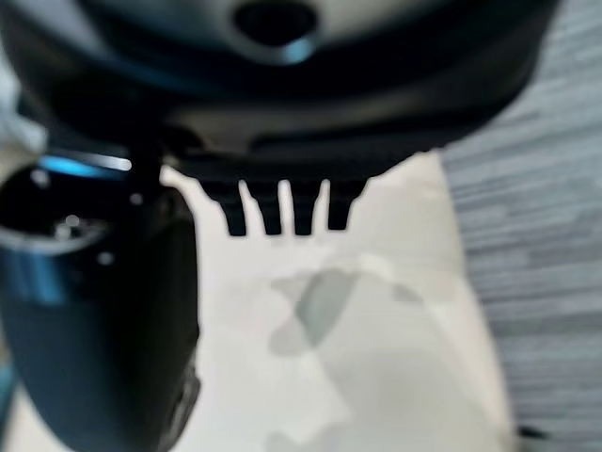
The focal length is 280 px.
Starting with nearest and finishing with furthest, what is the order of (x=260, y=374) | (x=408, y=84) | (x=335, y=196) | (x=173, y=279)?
(x=408, y=84)
(x=173, y=279)
(x=335, y=196)
(x=260, y=374)

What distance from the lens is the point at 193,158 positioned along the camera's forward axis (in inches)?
2.55

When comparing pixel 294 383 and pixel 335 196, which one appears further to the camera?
pixel 294 383

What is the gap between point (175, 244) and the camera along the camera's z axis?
0.243ft

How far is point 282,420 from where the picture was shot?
0.189 m

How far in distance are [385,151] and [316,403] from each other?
0.580 ft

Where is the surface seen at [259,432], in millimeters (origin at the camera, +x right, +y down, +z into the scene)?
(-27, 133, 192)

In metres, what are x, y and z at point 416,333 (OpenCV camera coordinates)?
(0.073, 0.061, 0.178)

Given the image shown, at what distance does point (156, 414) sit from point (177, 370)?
0.036 feet

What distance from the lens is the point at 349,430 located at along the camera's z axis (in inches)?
6.72

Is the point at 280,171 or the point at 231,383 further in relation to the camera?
the point at 231,383

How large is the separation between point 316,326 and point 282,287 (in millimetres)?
43

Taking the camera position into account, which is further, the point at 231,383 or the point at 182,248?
the point at 231,383

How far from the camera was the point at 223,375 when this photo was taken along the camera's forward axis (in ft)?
0.730

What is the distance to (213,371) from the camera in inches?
8.94

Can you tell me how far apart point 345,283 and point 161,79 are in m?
0.186

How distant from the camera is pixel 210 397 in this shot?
0.219 metres

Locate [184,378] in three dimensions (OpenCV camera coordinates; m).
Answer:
(-0.035, 0.043, 0.087)

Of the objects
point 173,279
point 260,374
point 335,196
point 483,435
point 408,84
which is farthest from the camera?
point 260,374

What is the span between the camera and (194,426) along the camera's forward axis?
21.4 cm

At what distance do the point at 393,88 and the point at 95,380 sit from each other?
8.2 centimetres

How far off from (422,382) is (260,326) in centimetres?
12.1

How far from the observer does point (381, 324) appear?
18.8cm
